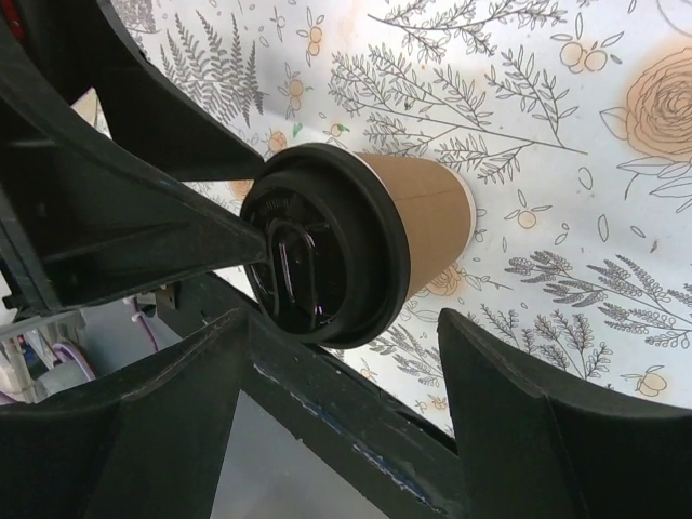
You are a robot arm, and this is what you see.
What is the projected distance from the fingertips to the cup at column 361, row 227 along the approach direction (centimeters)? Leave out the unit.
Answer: 2.6
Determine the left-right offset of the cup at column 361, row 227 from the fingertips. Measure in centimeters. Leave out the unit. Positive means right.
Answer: +0.7
